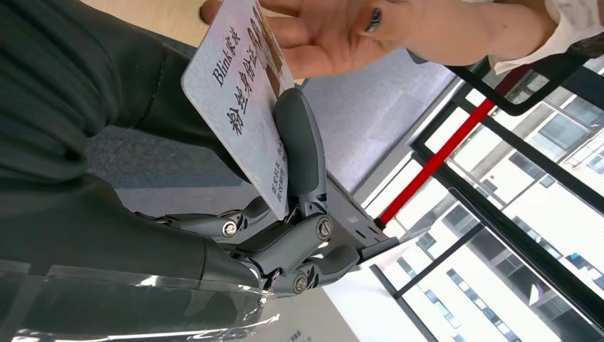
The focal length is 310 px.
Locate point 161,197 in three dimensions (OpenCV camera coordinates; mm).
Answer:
(-807, 127, 1765)

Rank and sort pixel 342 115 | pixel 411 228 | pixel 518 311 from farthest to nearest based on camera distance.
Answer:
pixel 411 228 > pixel 518 311 > pixel 342 115

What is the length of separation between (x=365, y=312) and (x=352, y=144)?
1.72 meters

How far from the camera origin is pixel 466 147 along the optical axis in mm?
3307

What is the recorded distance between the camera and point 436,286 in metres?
3.35

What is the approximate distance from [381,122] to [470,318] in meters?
2.23

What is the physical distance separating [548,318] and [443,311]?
3.006 ft

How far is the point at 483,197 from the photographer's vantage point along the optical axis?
2920 mm

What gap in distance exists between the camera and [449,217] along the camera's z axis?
10.888ft

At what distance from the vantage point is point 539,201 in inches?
109.19

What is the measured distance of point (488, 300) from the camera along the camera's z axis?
3.02 meters

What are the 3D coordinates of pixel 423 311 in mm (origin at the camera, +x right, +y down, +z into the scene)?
(1378, 1541, 3434)

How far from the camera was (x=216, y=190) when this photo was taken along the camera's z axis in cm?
202.3

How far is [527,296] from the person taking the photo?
279.9 cm

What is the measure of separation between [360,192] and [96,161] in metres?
2.79

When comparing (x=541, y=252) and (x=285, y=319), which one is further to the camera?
(x=285, y=319)

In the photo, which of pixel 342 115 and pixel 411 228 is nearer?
pixel 342 115

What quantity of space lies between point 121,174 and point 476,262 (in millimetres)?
3238

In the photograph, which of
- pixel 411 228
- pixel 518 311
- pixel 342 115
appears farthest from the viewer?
pixel 411 228

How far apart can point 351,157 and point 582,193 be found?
189.7 centimetres

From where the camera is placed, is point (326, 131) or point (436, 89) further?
point (436, 89)

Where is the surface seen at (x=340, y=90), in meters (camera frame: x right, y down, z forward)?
(0.259, -0.555, 2.005)

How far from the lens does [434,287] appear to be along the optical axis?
3.37 m
